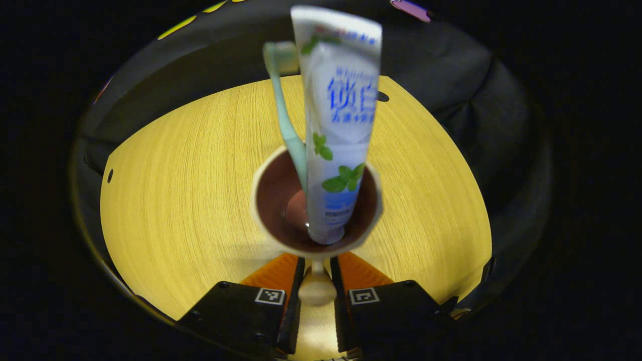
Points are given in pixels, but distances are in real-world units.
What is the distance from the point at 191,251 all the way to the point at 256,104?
0.357m

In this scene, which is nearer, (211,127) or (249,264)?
(249,264)

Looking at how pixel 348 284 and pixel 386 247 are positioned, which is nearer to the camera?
pixel 348 284

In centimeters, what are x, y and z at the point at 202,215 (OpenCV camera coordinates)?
(-19.5, 5.8, 21.3)

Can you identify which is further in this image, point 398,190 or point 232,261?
point 398,190

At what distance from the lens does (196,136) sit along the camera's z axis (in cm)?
26.8

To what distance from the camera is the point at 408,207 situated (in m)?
0.244

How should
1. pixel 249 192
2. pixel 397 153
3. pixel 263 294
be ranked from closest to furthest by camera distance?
pixel 263 294 < pixel 249 192 < pixel 397 153

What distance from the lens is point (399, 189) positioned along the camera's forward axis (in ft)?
0.866

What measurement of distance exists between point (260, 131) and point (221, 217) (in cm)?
19.5

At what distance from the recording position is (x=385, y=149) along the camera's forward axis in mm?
301

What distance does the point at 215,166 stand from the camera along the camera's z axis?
0.256 meters

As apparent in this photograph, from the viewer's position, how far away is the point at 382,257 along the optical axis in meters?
0.192

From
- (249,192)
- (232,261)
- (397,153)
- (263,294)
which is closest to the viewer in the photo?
(263,294)

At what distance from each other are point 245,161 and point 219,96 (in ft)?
0.828

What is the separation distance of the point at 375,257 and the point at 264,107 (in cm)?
38.4

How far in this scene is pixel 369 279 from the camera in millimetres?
81

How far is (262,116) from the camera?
0.963 ft

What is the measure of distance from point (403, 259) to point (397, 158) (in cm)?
21.9

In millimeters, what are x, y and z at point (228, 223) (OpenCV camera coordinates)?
(-139, 68, 216)

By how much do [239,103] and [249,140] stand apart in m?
0.131

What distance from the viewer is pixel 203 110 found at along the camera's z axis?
0.934 feet

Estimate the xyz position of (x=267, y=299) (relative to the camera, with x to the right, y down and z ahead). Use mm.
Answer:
(-25, 64, 57)
